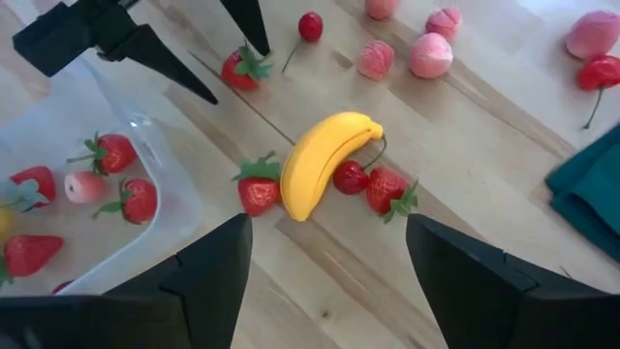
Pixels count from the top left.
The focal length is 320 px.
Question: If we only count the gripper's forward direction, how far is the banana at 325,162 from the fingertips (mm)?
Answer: 118 mm

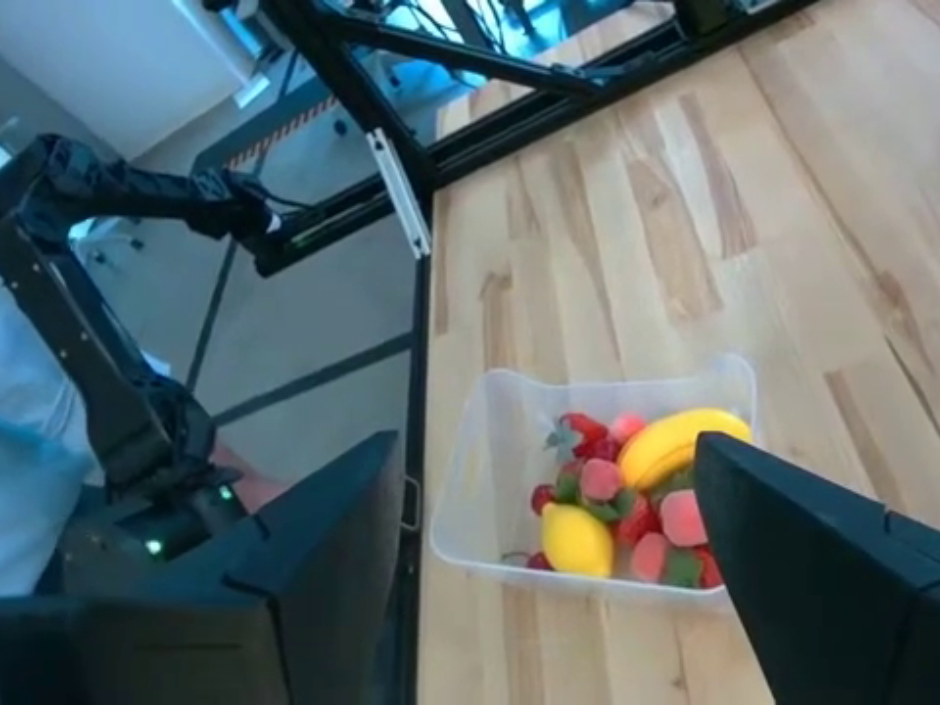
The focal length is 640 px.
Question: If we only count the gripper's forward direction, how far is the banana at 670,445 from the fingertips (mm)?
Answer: 266 mm

